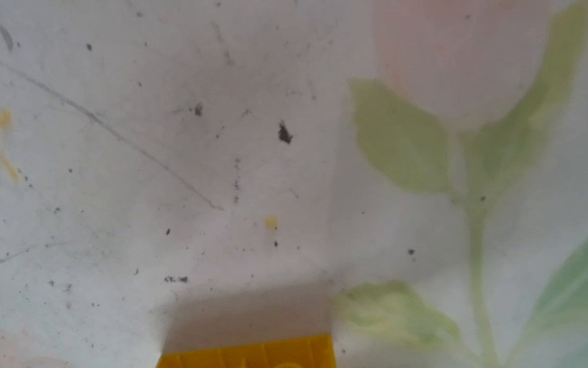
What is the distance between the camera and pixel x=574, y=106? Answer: roughly 0.105 m
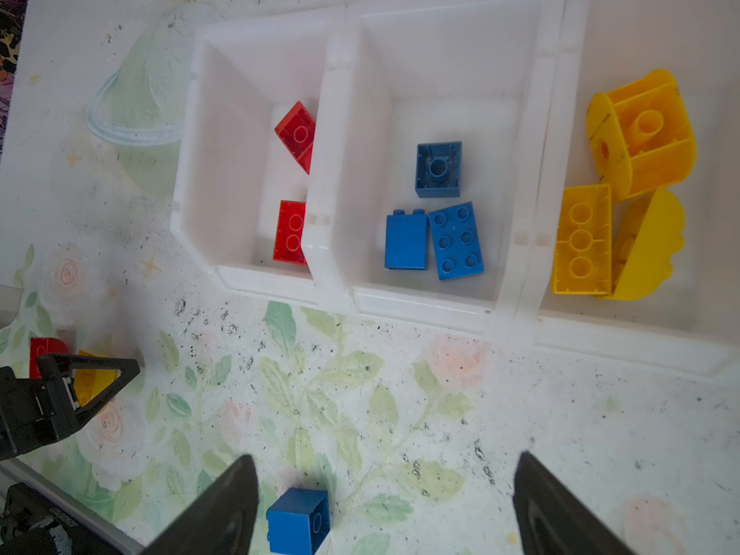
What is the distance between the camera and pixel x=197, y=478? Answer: roughly 0.313 m
